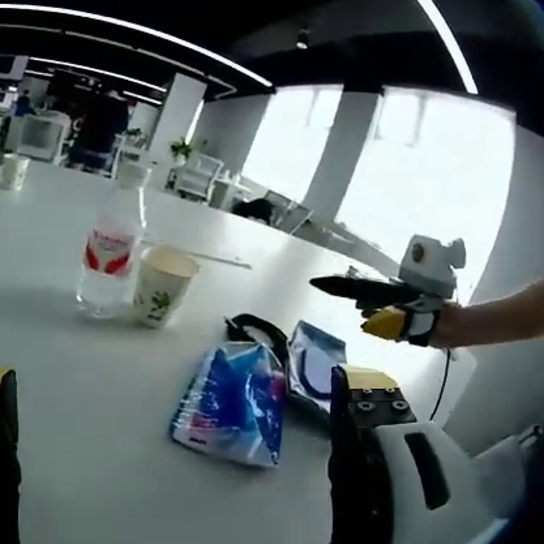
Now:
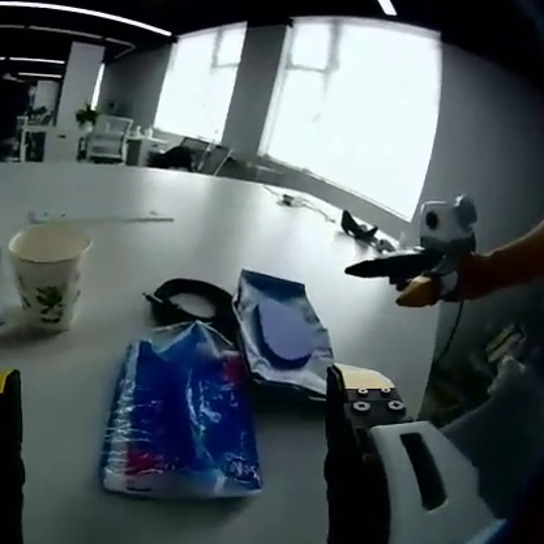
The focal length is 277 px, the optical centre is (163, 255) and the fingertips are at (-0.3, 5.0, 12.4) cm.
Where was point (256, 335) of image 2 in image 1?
[299, 369]
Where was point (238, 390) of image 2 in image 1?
[277, 401]
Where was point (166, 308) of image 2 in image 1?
[238, 333]
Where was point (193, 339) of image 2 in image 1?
[256, 356]
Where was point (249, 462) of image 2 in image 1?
[274, 448]
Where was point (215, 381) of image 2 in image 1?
[263, 390]
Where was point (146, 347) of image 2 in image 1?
[221, 354]
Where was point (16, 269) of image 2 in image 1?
[141, 273]
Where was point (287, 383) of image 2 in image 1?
[314, 402]
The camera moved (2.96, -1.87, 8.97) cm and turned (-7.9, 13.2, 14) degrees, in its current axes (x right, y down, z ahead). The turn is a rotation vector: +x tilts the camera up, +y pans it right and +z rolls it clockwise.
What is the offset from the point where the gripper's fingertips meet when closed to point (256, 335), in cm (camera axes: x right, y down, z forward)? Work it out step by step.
Match in image 1: (299, 369)
Lens distortion: too large to triangulate
Depth ≈ 27.0 cm
Right of the camera ≈ 9.7 cm
Down from the camera ≈ 8.5 cm
Offset = (right, down, depth) − fingertips = (9.7, 8.5, 27.0) − (-0.3, 5.0, 12.4) = (10.0, 3.5, 14.6) cm
Between the fingers? no
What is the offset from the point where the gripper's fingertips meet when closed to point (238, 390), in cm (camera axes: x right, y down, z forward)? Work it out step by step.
Match in image 1: (277, 401)
Lens distortion: too large to triangulate
Depth ≈ 20.7 cm
Right of the camera ≈ 6.2 cm
Down from the camera ≈ 11.4 cm
Offset = (right, down, depth) − fingertips = (6.2, 11.4, 20.7) − (-0.3, 5.0, 12.4) = (6.5, 6.4, 8.3) cm
Between the fingers? no
